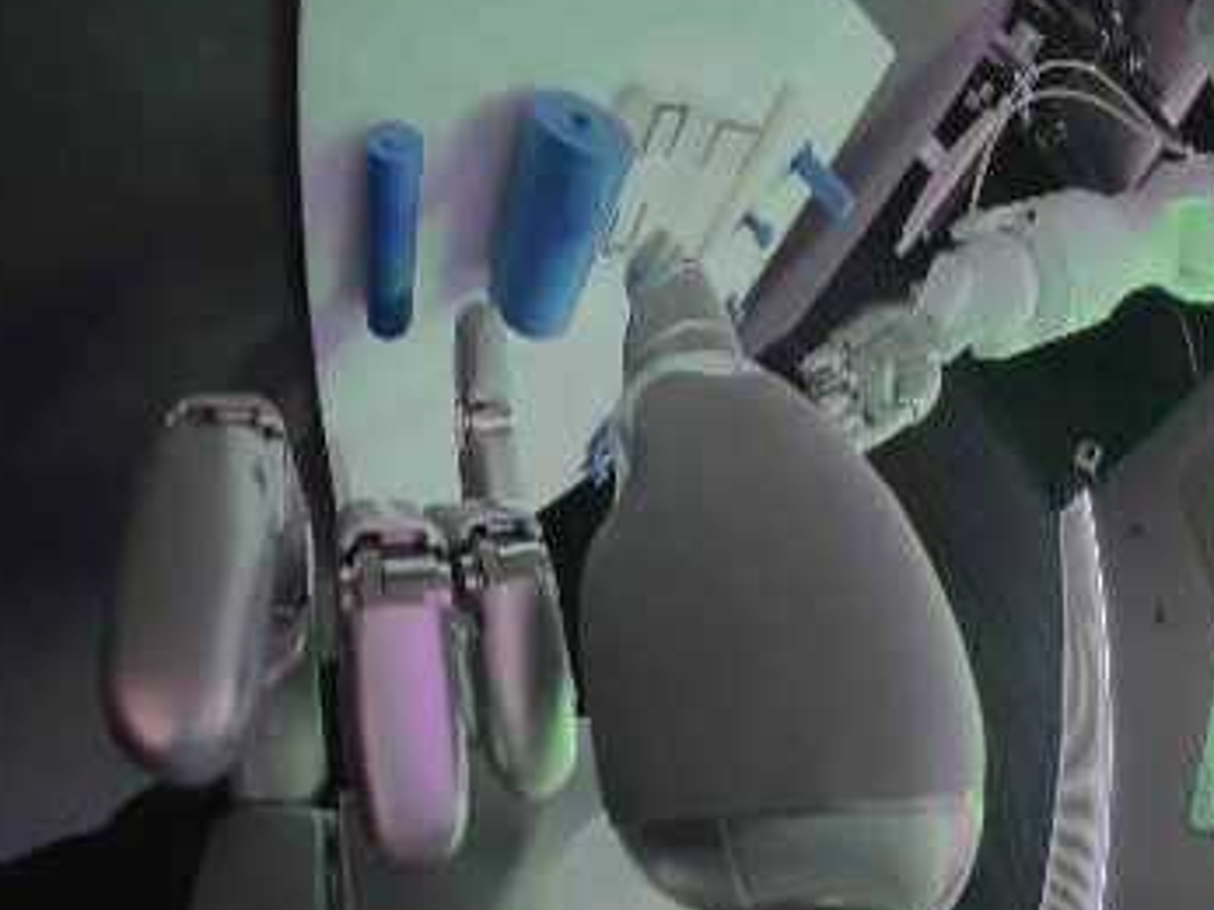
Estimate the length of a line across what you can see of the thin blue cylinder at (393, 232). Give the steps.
Real size ~ 4.7 cm
Opposite edges: (393, 124), (393, 337)
Size in the image = 337 - 124 = 213 px
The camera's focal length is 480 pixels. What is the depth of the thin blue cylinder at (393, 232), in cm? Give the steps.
Depth = focal length * real size / size in the image = 480 * 4.7 / 213 = 10.6 cm
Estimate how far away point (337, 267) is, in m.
0.114
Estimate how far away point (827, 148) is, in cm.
29.2
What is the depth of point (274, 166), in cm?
8.6
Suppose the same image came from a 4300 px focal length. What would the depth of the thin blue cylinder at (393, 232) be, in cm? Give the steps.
Depth = focal length * real size / size in the image = 4300 * 4.7 / 213 = 94.9 cm
